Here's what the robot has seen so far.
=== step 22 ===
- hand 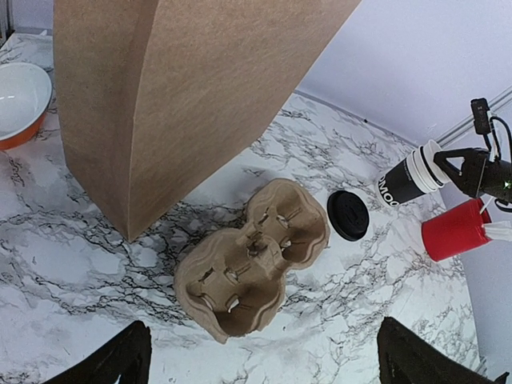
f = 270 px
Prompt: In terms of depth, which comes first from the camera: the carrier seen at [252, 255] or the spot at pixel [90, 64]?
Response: spot at pixel [90, 64]

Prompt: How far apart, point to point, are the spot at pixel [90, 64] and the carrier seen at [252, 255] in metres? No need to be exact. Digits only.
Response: 0.23

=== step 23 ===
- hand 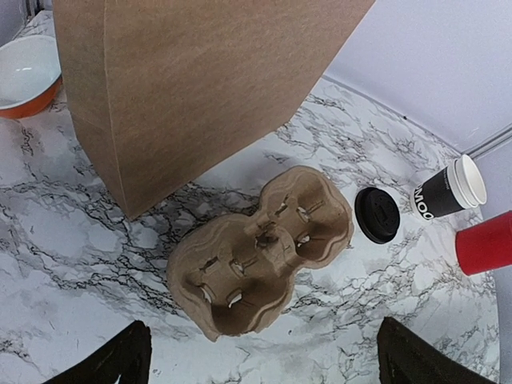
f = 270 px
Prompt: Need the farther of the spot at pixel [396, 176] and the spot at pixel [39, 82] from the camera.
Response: spot at pixel [396, 176]

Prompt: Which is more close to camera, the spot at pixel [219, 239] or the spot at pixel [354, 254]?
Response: spot at pixel [219, 239]

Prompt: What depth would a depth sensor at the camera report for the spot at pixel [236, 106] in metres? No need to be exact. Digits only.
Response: 0.22

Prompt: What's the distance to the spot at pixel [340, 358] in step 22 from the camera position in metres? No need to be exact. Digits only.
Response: 0.31

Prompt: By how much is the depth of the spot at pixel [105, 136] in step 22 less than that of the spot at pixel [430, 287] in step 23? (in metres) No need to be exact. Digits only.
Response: 0.19

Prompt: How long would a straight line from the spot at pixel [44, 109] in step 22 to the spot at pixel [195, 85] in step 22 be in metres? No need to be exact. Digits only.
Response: 0.20

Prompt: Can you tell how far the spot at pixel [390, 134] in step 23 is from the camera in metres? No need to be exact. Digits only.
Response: 0.50

